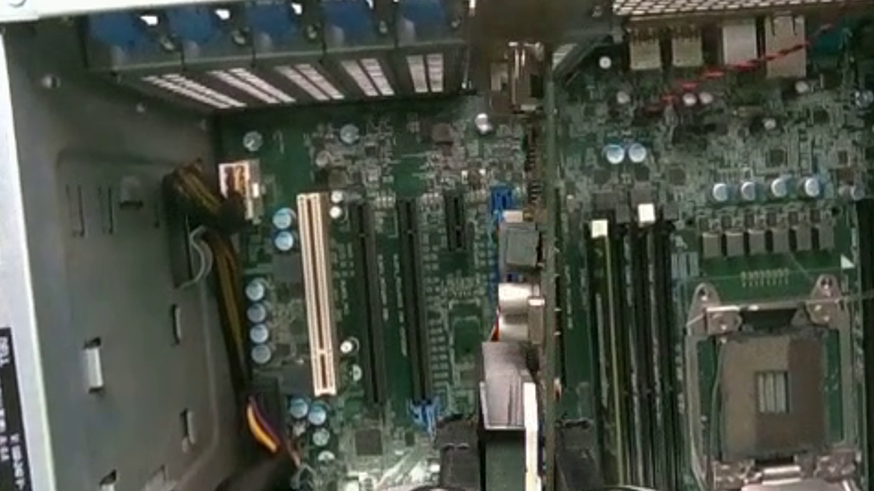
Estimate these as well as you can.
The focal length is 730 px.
1. Would the square processor socket at <773, 374> go between two walls 2.8 cm apart? Return JSON.
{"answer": false}
